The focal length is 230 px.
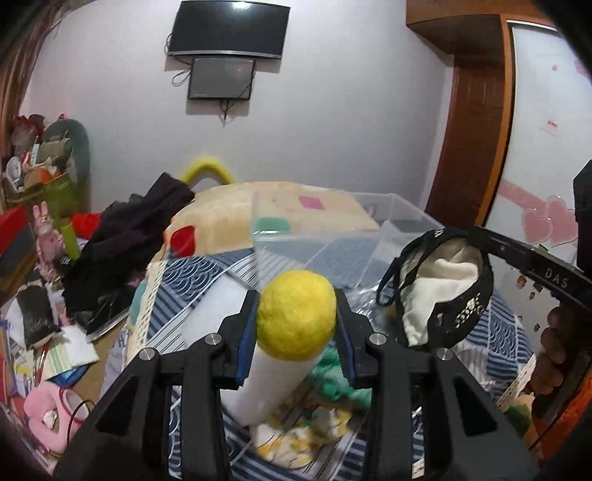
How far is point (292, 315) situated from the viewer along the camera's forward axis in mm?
92

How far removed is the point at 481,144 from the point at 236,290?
7.448 ft

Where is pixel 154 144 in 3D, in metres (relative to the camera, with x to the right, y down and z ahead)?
(-0.922, -0.617, 1.177)

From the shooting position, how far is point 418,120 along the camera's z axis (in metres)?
1.70

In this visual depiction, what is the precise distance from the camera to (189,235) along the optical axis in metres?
0.54

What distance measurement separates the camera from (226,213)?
0.58 metres

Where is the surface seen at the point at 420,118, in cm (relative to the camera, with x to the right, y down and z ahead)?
(117.3, -114.3, 169.8)

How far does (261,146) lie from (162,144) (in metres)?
0.68

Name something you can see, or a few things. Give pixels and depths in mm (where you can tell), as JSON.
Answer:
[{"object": "white foam block", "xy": [266, 385], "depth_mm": 139}, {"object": "yellow felt ball", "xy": [296, 315], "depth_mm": 92}, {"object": "yellow-patterned cloth", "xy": [296, 440]}]

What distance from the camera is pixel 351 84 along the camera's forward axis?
1382 mm

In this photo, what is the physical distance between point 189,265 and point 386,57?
2.04m

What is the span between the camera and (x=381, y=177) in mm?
1898

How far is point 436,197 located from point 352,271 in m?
2.29

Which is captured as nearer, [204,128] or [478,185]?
[204,128]

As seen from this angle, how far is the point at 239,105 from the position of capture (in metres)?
1.25

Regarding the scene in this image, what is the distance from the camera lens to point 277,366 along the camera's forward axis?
0.15 m

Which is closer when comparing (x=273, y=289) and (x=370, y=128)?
(x=273, y=289)

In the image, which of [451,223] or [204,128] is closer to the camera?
[204,128]
